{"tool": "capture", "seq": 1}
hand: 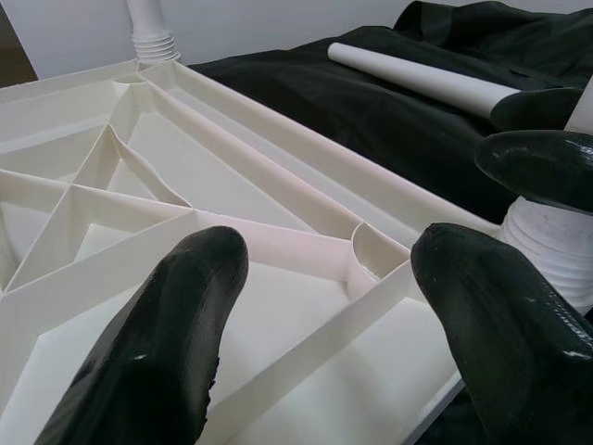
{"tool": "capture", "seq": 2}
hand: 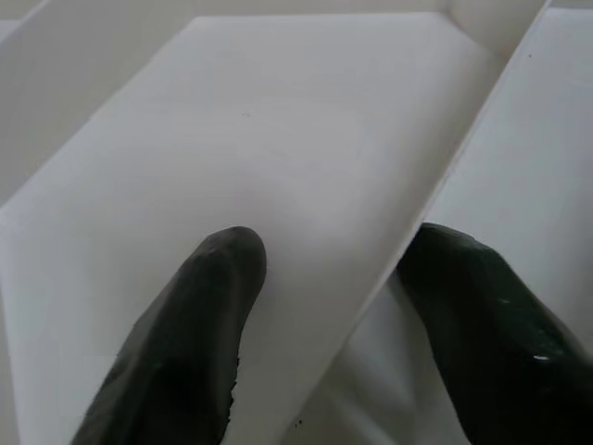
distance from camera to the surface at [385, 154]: 12 cm.
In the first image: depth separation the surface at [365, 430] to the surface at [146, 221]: 9 cm.
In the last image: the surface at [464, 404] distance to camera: 7 cm.
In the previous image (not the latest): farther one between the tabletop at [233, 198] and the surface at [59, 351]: The tabletop at [233, 198].
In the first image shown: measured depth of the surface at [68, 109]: 37 cm.
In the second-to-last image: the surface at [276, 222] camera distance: 25 cm.
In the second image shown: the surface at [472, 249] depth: 7 cm.
